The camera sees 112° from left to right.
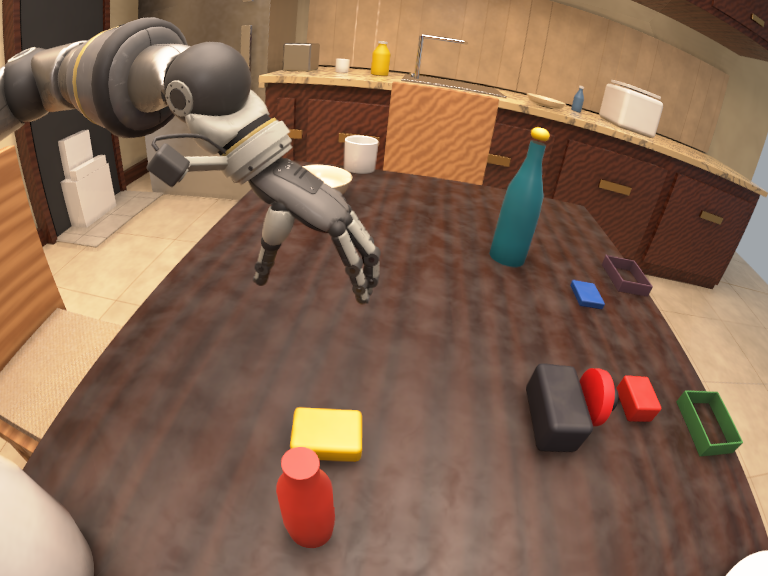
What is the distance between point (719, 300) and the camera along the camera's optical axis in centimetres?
221.9

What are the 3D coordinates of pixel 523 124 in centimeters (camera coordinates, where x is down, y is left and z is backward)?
(-89.2, -76.1, -192.5)

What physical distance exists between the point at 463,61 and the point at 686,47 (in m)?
1.891

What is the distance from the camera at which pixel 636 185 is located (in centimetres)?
197.3

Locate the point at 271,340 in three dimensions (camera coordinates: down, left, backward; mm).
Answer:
(68, 146, -491)

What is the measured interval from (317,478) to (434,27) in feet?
9.353

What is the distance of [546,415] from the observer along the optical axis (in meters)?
0.379

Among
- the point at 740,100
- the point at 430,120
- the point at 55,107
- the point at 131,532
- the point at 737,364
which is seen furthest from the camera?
the point at 740,100

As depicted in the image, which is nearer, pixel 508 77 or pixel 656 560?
pixel 656 560

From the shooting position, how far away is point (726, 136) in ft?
7.689

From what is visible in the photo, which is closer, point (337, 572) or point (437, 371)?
point (337, 572)

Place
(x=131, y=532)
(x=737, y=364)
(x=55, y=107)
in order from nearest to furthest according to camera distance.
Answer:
(x=131, y=532)
(x=55, y=107)
(x=737, y=364)

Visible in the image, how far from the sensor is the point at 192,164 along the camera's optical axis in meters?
0.248

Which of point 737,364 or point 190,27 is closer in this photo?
point 737,364

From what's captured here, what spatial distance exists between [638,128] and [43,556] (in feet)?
9.255

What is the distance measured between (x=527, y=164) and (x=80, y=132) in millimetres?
2788

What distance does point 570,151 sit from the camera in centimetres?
193.2

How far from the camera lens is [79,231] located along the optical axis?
2062 millimetres

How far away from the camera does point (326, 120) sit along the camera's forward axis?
199.8 centimetres

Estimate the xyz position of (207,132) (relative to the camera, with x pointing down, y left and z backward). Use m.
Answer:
(-0.117, 0.133, -0.260)

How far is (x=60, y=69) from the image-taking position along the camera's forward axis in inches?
10.52

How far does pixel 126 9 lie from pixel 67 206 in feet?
5.394

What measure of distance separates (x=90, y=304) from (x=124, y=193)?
143.9 cm
